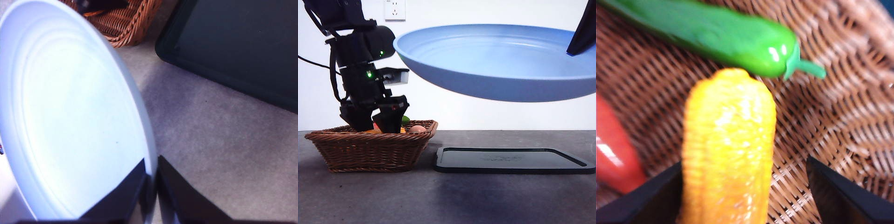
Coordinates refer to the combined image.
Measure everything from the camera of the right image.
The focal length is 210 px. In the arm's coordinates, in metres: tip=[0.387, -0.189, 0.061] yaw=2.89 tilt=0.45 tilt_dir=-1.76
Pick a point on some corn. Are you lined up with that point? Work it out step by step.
Corn: at (728, 149)
Going straight down, the gripper lands at: (750, 163)
Offset right in the picture ~ -0.008 m
Offset up in the picture ~ 0.010 m
Picture right, in the arm's axes = (cos(yaw), sin(yaw)) = (cos(2.89), sin(2.89)) = (-0.969, 0.249)
Picture up, in the arm's axes = (-sin(yaw), cos(yaw)) = (-0.249, -0.969)
Move = offset right * picture right + offset up * picture up = -0.008 * (-0.969, 0.249) + 0.010 * (-0.249, -0.969) = (0.005, -0.012) m
Goal = tip + move = (0.387, -0.189) + (0.005, -0.012) = (0.392, -0.201) m
Length of the move = sqrt(0.005**2 + (-0.012)**2) = 0.013 m
Lined up (within 0.02 m)? 0.013 < 0.02, so yes
